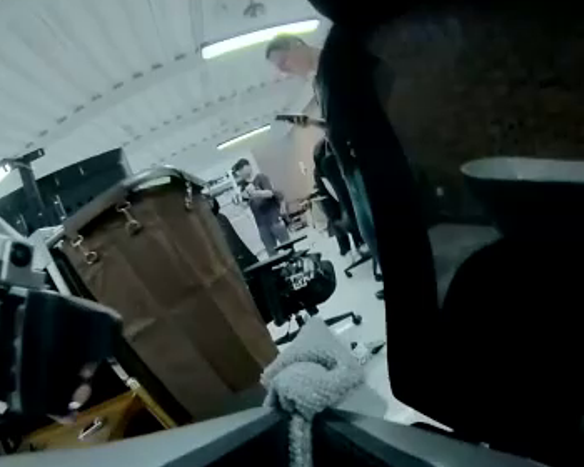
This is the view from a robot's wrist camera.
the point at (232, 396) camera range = 2.0 ft
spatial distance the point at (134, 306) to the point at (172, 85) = 11.0 ft
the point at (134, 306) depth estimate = 1.7 ft
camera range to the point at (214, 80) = 10.8 ft
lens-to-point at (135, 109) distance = 9.8 ft
